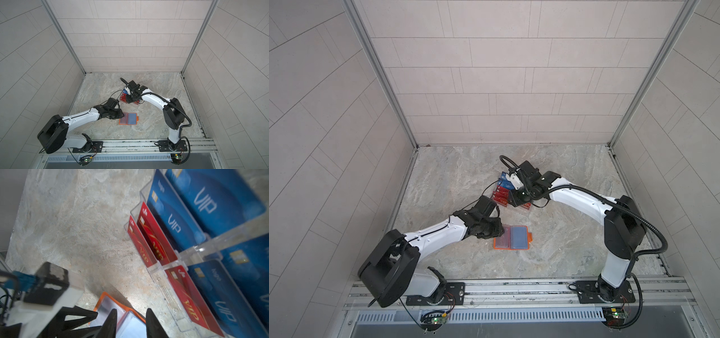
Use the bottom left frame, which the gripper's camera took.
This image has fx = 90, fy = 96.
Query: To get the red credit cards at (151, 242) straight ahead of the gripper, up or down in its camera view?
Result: up
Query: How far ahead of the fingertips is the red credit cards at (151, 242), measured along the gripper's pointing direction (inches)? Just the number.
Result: 3.4
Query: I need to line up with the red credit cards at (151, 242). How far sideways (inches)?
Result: right: 1.5
